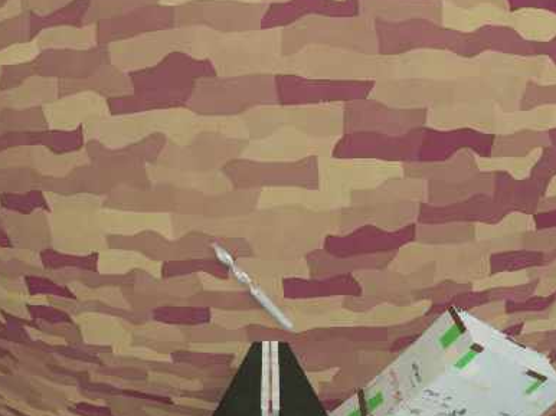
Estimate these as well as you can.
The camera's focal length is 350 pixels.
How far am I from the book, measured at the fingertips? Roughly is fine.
12 cm
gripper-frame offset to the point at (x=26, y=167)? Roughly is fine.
left: 14 cm, up: 6 cm, forward: 5 cm
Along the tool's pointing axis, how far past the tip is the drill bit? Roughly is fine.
5 cm
